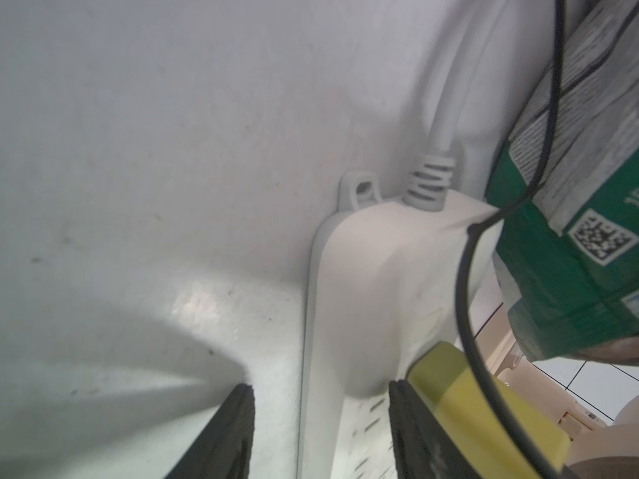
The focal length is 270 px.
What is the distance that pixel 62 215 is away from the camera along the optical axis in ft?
0.14

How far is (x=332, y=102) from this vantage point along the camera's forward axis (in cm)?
6.5

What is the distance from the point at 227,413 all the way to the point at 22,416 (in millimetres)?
44

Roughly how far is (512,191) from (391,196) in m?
0.07

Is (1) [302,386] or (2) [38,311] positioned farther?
(1) [302,386]

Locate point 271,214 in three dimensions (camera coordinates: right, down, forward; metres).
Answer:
(-0.012, -0.006, 0.069)

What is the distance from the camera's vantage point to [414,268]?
76 millimetres

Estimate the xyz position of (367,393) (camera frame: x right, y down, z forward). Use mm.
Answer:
(16, 49, 92)

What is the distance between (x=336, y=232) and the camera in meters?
0.08

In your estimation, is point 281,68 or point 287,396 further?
point 287,396

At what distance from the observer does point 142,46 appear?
0.04 meters

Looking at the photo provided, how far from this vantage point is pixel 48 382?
0.05 m

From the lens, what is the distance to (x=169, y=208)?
5.4cm

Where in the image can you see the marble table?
[81, 166]

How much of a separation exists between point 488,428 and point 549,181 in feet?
0.31

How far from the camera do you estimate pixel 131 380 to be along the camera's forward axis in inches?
2.57

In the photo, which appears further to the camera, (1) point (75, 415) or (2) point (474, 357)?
(2) point (474, 357)

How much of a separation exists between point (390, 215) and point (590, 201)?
0.263ft
